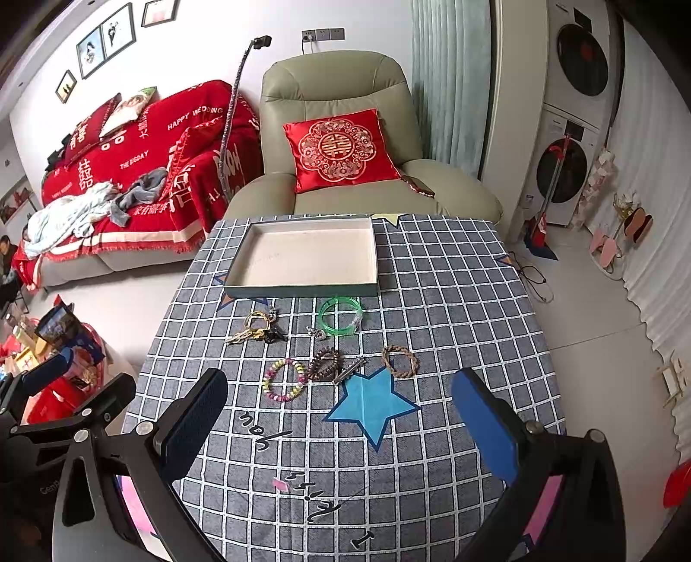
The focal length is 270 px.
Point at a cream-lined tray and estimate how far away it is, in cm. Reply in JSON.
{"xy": [296, 256], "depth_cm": 55.6}
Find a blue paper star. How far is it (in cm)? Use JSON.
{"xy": [370, 400], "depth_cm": 35.5}
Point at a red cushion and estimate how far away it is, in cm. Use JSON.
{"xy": [341, 149], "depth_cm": 93.9}
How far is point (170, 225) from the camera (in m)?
1.01
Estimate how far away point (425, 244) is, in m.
0.56
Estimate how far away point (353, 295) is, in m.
0.47
